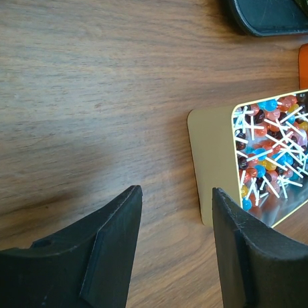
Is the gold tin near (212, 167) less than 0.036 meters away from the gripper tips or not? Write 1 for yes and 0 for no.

0

